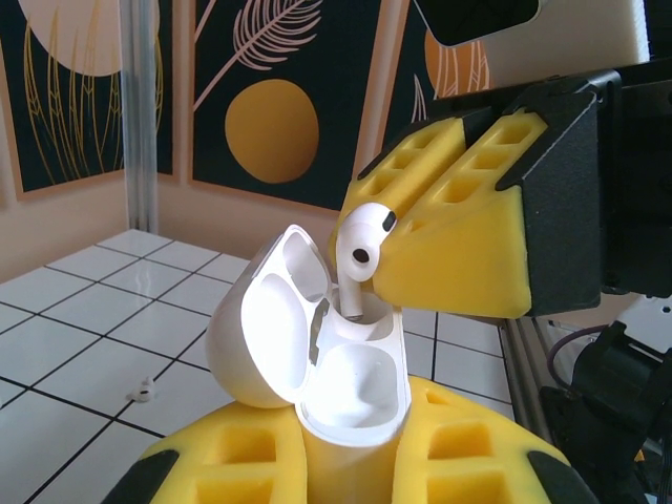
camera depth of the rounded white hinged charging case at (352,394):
7.9 cm
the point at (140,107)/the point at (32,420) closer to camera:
The point at (32,420)
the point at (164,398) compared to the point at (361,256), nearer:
The point at (361,256)
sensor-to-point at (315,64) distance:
68.0 cm
